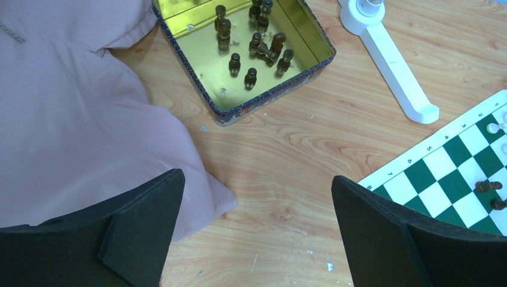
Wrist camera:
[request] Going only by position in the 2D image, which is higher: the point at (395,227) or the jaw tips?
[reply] the jaw tips
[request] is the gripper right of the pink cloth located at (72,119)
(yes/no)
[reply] yes
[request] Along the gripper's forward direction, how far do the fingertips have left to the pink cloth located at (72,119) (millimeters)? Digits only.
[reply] 65
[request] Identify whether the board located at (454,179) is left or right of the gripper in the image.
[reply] right
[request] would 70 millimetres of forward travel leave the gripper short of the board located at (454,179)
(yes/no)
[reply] yes
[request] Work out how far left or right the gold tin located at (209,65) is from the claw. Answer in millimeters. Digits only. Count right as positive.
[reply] -69
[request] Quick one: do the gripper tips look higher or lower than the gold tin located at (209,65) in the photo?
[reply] lower
